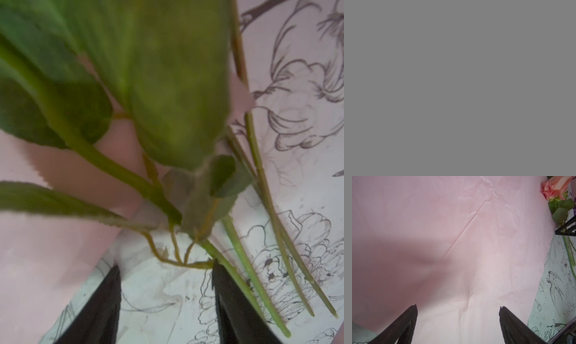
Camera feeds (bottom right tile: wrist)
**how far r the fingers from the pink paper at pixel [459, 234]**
4.5 inches away.

